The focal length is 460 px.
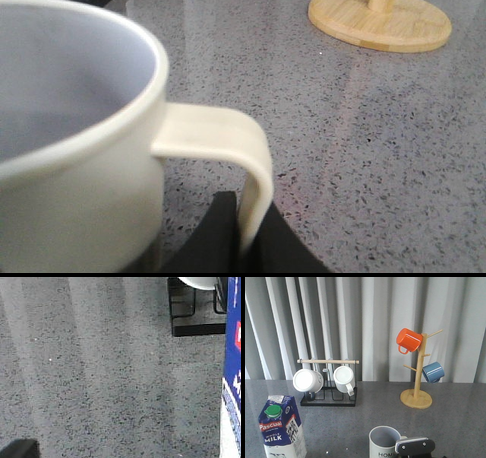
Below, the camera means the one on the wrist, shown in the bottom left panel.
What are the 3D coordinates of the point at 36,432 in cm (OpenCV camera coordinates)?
(-7.1, 5.6, 41.6)

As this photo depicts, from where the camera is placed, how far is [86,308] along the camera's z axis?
23.28 inches

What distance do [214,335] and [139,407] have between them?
5.56 inches

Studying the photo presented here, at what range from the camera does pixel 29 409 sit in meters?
0.443

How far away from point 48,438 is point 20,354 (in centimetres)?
14.3

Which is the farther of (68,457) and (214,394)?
(214,394)

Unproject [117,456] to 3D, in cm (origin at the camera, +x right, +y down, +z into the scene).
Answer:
(-0.2, 7.2, 38.1)

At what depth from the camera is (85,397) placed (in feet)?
1.471

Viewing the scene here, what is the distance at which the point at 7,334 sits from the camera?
56.0 centimetres

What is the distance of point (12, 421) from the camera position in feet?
1.419

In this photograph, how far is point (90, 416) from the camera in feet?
1.396

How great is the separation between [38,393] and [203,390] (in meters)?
0.158

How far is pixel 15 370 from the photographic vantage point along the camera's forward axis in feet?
1.633

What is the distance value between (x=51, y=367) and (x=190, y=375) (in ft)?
0.481

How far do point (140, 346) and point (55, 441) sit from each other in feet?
0.502

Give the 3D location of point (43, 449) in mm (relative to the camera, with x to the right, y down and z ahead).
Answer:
(-62, 68, 399)

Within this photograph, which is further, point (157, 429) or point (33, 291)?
point (33, 291)

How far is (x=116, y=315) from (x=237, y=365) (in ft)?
1.134

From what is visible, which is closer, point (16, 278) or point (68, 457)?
point (68, 457)

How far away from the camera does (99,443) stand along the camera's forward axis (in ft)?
1.299

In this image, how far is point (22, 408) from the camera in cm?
44.5

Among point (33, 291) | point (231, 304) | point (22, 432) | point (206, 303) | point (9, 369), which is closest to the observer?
point (231, 304)

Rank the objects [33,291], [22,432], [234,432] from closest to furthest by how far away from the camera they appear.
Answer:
[234,432]
[22,432]
[33,291]
